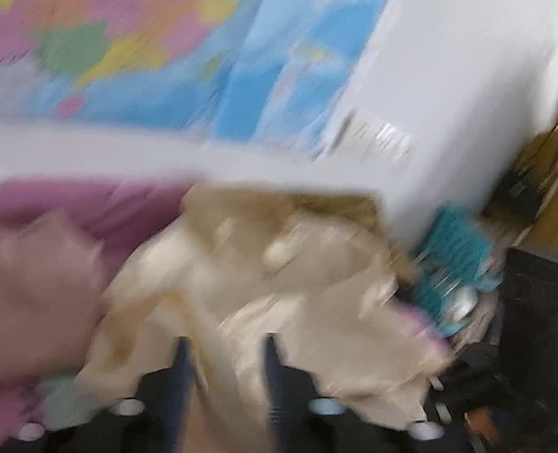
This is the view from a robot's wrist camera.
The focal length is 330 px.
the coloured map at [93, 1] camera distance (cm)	26.8
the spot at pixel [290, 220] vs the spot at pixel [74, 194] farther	spot at pixel [290, 220]
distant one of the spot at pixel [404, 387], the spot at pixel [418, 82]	spot at pixel [418, 82]
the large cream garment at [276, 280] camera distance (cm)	49.4
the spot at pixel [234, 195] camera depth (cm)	52.0
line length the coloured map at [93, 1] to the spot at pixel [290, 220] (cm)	40.5
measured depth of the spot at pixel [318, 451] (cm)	6.3
